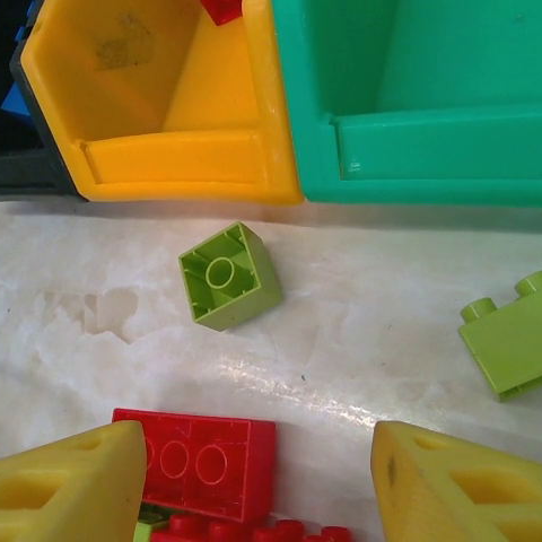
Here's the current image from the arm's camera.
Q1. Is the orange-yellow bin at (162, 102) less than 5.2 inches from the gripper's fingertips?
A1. nope

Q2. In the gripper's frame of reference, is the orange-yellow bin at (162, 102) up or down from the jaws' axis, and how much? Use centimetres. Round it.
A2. 5 up

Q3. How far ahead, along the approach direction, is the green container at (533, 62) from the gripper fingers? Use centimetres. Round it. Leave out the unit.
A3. 11

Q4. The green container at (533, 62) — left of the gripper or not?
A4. nope

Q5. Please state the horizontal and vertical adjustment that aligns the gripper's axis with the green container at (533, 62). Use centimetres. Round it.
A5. 10 right; 7 up

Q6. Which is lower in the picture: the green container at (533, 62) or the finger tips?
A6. the finger tips

